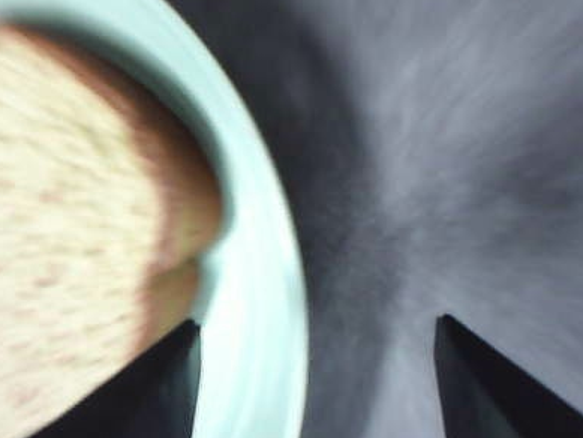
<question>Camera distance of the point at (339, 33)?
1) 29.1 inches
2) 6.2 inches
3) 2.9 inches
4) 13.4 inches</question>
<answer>2</answer>
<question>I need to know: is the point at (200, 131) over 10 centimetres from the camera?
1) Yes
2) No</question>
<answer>1</answer>
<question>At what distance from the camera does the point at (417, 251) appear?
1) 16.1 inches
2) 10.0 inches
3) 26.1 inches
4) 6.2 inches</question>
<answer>4</answer>
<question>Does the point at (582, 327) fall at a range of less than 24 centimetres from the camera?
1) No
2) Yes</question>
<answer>2</answer>
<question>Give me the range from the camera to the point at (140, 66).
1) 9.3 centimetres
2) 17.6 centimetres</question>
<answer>2</answer>
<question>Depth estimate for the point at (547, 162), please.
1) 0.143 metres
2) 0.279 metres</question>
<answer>1</answer>
